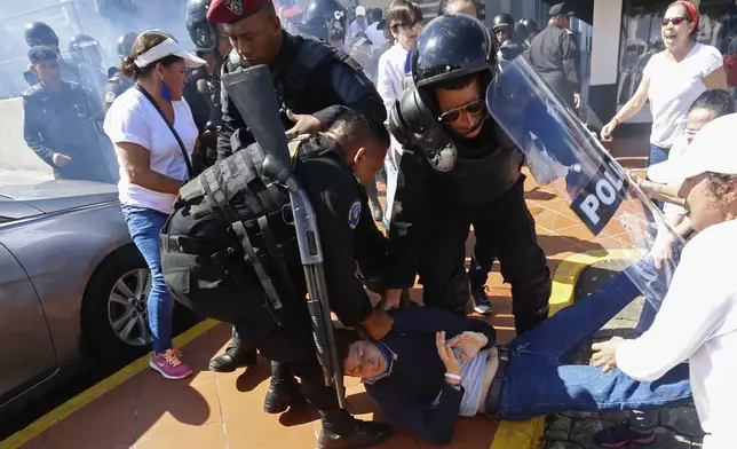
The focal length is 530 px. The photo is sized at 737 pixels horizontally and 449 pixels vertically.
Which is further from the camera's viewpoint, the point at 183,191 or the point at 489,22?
the point at 489,22

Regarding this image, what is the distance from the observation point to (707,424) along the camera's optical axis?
1398 millimetres

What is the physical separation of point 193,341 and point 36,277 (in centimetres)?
90

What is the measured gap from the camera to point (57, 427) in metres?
2.46

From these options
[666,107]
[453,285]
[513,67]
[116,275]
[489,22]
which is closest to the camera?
[513,67]

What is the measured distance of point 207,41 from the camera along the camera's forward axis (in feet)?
12.1

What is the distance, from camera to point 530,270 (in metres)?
2.35

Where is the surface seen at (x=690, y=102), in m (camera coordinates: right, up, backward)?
(2.05, 0.78, -3.38)

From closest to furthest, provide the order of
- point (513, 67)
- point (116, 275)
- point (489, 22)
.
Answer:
point (513, 67) → point (116, 275) → point (489, 22)

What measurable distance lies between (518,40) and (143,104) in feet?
22.9

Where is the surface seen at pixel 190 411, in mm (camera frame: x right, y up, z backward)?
(-834, -877, -2484)

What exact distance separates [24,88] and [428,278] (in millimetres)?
8877

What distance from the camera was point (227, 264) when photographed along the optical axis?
188 centimetres

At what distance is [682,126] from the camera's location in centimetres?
342

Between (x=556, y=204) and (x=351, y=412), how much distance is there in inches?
120

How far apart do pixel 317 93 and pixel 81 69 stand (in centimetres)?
528

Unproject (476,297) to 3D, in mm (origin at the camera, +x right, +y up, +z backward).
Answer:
(631, -424, -3094)

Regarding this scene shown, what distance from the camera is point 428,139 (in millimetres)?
1911

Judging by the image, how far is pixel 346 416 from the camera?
84.3 inches

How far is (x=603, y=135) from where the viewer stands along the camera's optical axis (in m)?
3.04

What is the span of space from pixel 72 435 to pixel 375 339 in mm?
1525

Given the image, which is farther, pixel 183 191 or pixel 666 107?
pixel 666 107

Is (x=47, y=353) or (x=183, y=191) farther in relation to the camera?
(x=47, y=353)
